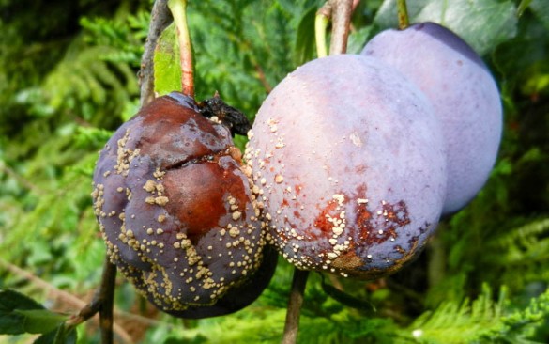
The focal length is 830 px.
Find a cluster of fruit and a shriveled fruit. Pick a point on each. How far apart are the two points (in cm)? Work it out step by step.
Cluster of fruit: at (301, 172), depth ≈ 16.9 cm
Shriveled fruit: at (181, 211), depth ≈ 17.0 cm
Difference in the image plane ≈ 2.6 cm
Depth difference = 17.0 − 16.9 = 0.1 cm
Total distance = √(difference in the image plane² + depth difference²) = √(2.6² + 0.1²) = 2.6 cm
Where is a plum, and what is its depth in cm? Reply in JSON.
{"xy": [347, 167], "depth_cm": 16.7}
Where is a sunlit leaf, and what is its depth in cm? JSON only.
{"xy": [167, 63], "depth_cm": 19.3}
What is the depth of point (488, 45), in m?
0.237
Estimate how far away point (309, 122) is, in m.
0.170
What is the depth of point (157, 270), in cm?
17.9
